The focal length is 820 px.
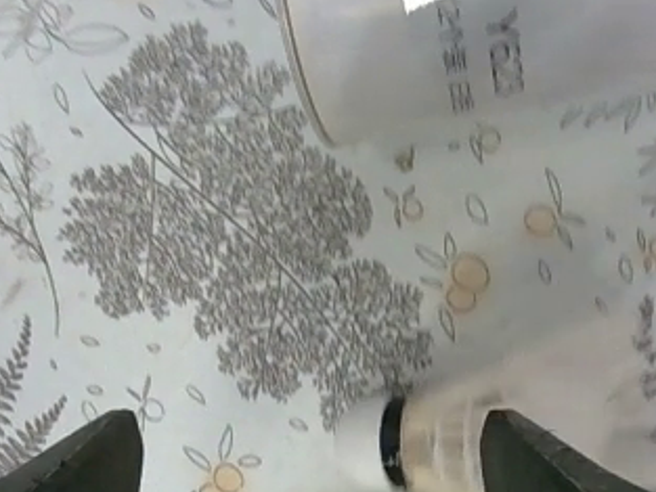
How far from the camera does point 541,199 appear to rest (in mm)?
231

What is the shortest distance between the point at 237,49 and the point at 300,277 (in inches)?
2.73

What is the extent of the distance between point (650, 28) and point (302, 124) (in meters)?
0.10

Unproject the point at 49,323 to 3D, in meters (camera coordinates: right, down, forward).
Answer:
(-0.088, 0.025, 0.257)

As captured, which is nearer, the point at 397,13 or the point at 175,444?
the point at 397,13

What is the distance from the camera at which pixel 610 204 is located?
22.8cm

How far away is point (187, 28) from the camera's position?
0.817ft

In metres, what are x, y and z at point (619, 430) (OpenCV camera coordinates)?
(0.082, 0.052, 0.227)

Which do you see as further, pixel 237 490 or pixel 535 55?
pixel 237 490

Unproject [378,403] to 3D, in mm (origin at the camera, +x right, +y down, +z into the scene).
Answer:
(15, 46, 237)

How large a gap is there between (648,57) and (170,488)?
179mm

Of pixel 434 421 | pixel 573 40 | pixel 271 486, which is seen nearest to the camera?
pixel 573 40

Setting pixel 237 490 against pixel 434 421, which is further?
pixel 237 490

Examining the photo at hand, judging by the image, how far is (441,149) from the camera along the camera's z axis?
0.24 meters

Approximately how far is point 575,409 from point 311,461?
78 mm

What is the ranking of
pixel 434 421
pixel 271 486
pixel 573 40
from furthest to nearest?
pixel 271 486, pixel 434 421, pixel 573 40

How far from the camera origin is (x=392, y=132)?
0.20m

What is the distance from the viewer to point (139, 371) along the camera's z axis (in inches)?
9.91

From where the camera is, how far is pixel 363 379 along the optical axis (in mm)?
240

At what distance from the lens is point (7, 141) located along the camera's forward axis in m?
0.26

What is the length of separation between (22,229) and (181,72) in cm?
7.1

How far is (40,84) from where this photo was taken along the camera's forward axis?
0.26m

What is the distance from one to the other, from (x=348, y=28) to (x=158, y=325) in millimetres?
116
